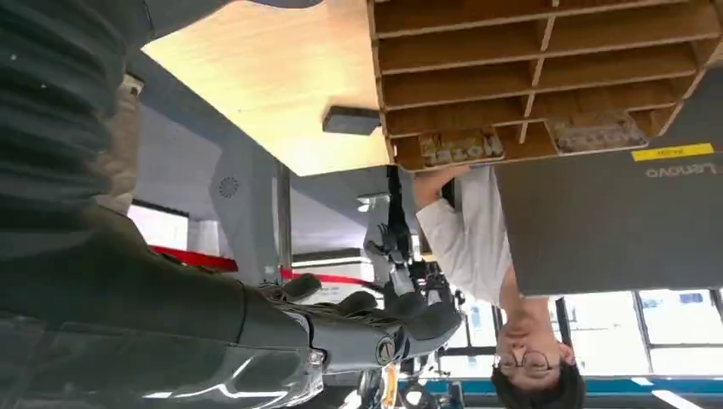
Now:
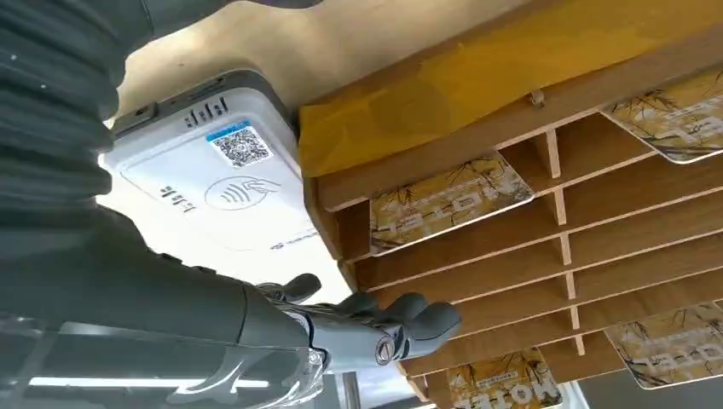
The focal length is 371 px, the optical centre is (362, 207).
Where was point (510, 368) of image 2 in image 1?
[470, 137]
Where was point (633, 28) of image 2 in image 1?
out of view
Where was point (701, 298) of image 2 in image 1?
[618, 106]
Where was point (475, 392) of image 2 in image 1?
[440, 148]
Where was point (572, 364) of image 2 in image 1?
[512, 148]
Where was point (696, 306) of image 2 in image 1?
[613, 112]
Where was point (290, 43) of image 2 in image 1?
out of view
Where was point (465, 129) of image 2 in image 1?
out of view
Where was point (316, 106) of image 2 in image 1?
out of view
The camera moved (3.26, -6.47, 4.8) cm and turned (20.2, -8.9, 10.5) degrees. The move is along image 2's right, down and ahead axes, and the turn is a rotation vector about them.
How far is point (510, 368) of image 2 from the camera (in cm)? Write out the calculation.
Same point in image 1: (470, 137)
Lens distortion: small
Corrected for the turn = (470, 137) rotated by (-20.2, 8.9, -10.5) degrees = (531, 243)
Parallax in y = 243 − 368 = -125 px
Pixels from centre = 243 − 207 = 36 px
Depth = (focal length × move down − pixels from centre × move ahead) ÷ parallax = (371 × (-6.47) − 36 × 4.8) ÷ (-125) = (-2400.37 − 172.8) ÷ (-125) = -2573.17 ÷ (-125) = 20.6 cm
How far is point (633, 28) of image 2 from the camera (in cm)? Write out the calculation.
Same point in image 1: out of view, so can't triangulate
Estimated depth ≈ 14.2 cm
